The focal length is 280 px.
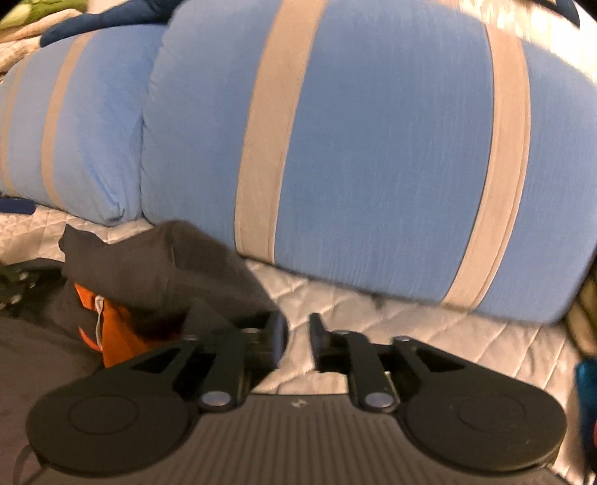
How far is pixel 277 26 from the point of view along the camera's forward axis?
0.183 meters

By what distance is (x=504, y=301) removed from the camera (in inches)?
8.67

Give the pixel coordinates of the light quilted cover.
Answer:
[428,335]

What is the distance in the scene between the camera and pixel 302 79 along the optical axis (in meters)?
0.190

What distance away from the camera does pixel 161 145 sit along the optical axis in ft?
0.821

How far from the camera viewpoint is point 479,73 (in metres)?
0.148

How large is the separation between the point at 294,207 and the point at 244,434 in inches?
7.70

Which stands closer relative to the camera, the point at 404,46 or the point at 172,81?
the point at 404,46

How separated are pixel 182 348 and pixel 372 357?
0.188 feet

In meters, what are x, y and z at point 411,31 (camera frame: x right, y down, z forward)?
(0.093, -0.180, 0.155)

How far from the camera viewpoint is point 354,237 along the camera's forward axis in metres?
0.228

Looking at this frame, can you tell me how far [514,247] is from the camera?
0.640 feet

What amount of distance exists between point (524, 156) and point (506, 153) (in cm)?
1.8

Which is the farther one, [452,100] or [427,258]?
[427,258]

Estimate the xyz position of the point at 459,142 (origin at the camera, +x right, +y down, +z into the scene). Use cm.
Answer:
(12.2, -8.4, 17.0)

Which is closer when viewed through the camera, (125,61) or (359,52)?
(359,52)

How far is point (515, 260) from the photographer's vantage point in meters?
0.200

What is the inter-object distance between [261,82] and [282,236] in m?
0.137
